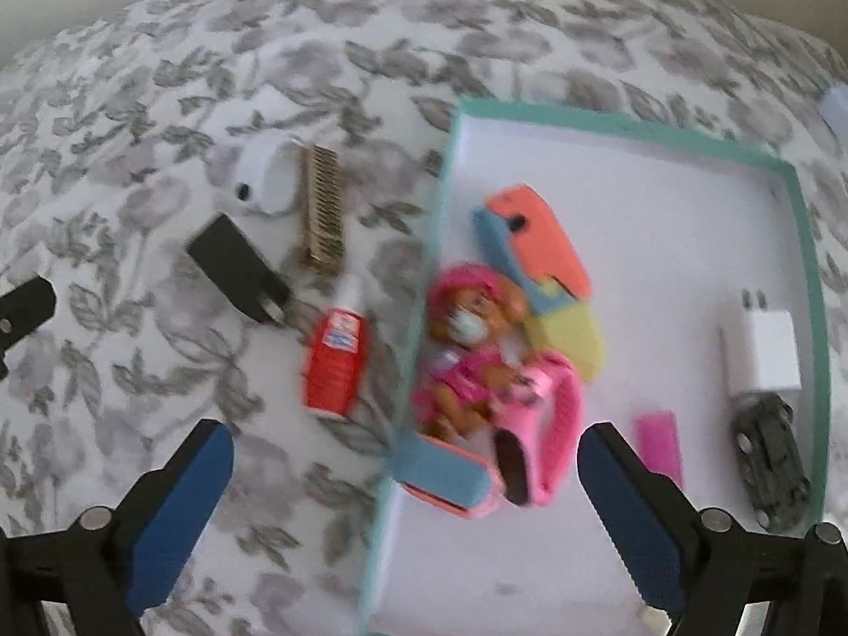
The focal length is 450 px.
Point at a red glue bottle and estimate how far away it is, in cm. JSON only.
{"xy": [338, 349], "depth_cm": 22.0}
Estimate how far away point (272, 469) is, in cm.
22.0
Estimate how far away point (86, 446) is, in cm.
23.7
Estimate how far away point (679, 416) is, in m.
0.196
